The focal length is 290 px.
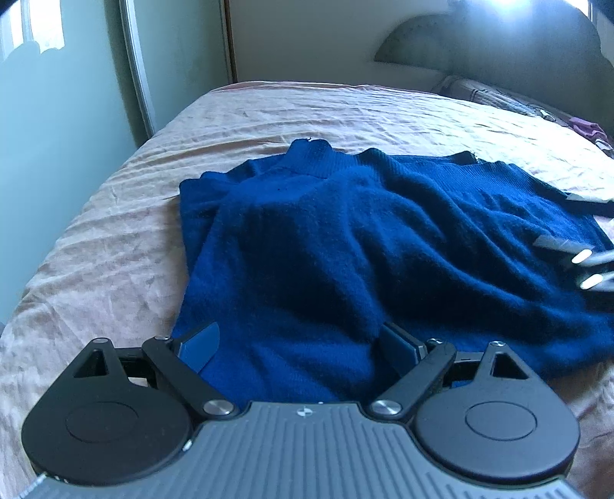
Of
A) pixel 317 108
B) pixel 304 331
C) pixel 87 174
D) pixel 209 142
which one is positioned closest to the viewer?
pixel 304 331

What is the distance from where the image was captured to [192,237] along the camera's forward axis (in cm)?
20.2

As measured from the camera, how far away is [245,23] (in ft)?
3.503

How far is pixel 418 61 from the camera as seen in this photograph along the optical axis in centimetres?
111.4

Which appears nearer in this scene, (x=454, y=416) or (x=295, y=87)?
(x=454, y=416)

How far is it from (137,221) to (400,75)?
1.465 meters

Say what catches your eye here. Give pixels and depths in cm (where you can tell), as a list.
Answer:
- dark headboard (498, 49): 93.0 cm
- patterned pillow (491, 91): 85.4 cm
- dark blue knit sweater (344, 245): 17.5 cm
- purple cloth (587, 126)
- pink bedsheet (115, 268): 19.6 cm

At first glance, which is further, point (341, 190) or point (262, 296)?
point (341, 190)

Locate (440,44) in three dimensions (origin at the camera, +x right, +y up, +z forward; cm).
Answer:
(69.3, 107.1, 101.7)

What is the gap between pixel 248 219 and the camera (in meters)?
0.191

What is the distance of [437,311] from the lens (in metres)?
0.159

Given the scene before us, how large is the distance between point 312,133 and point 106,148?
0.599 meters

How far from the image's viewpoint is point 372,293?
0.543 ft

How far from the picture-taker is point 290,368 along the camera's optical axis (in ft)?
0.462

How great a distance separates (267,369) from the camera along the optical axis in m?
0.140

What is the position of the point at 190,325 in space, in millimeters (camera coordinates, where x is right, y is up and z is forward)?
(-64, -38, 151)

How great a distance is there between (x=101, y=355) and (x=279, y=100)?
0.529m

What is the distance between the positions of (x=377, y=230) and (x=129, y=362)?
159mm
